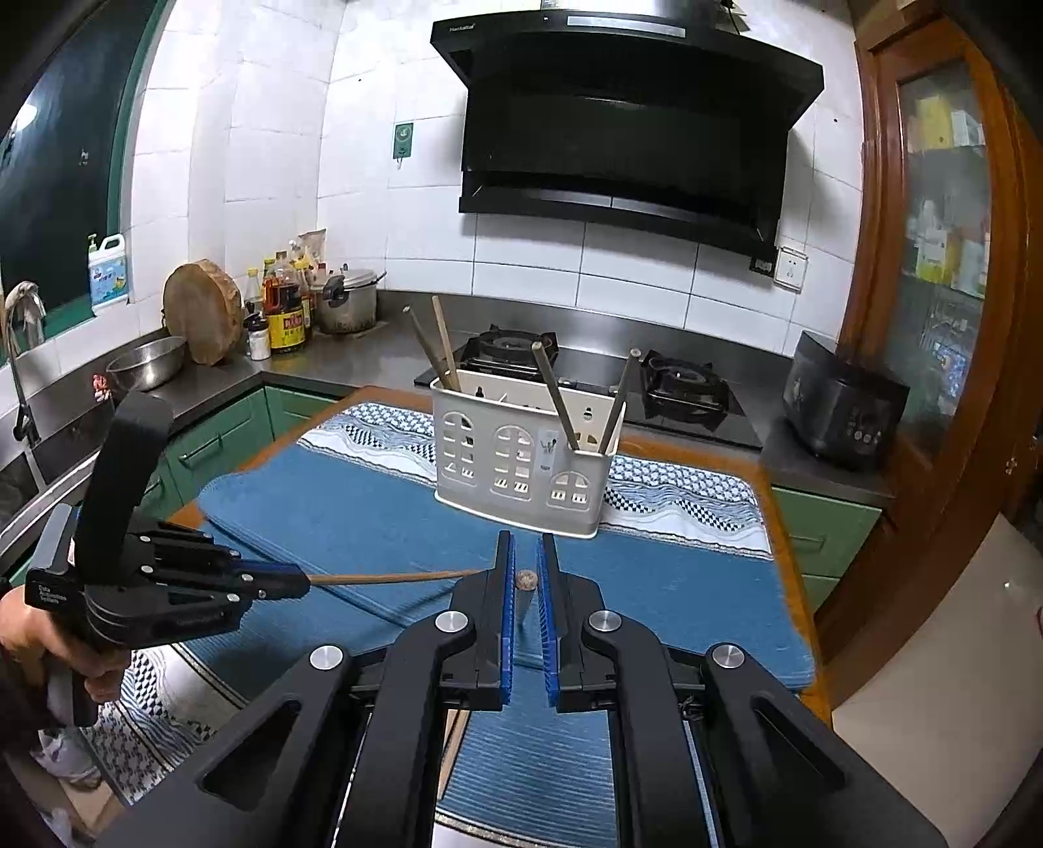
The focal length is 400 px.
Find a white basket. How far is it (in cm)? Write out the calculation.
Location: (505, 460)
Edge pixels: (435, 436), (608, 470)
Span in the image = √((608 - 435)² + (470 - 436)²) = 176 px
Real span ≈ 18.4 cm
Distance from the camera = focal length · real span / span in the image = 400 · 18.4 / 176 = 41.8 cm
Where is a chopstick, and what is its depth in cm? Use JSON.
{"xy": [555, 393], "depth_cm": 31.5}
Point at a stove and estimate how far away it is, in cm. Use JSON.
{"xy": [675, 396], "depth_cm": 86.1}
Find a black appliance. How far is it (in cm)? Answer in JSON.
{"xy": [845, 408], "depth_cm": 61.0}
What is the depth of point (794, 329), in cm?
96.2
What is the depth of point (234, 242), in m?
0.874
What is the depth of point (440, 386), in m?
0.411
